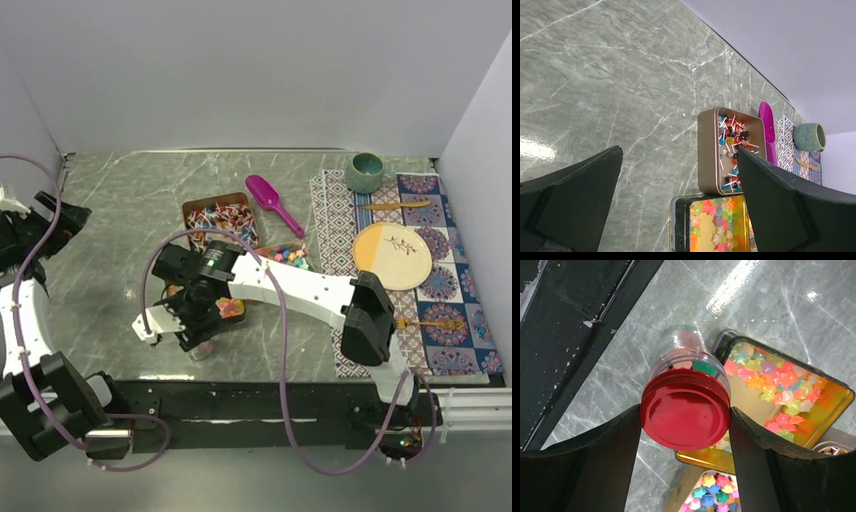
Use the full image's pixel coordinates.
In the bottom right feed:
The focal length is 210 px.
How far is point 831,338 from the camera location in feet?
0.867

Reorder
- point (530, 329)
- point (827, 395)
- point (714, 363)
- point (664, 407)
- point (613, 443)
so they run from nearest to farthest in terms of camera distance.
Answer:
point (613, 443), point (664, 407), point (714, 363), point (530, 329), point (827, 395)

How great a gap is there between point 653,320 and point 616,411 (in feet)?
0.446

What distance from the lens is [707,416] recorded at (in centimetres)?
14.2

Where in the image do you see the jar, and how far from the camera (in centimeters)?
(687,344), 18.5 centimeters

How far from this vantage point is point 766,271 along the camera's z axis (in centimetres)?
22.5

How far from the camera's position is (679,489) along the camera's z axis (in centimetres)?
34.1

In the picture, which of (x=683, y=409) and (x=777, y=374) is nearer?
(x=683, y=409)

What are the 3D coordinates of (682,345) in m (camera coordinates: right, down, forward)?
(-0.008, -0.035, 0.183)

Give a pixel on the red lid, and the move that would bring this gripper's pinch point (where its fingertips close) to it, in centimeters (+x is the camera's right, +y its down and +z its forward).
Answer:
(686,415), offset (0.1, 0.2, -0.7)

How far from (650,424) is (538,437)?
0.821 ft

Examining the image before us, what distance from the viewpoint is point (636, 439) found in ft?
0.435

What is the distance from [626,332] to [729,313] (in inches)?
4.84

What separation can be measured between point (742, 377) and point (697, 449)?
0.141 metres

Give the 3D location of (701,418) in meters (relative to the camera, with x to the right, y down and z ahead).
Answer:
(0.006, 0.023, 0.143)

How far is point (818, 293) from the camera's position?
0.239m

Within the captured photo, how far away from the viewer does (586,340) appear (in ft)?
0.792

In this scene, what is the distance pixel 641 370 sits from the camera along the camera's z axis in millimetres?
263

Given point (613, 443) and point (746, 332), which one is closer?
point (613, 443)
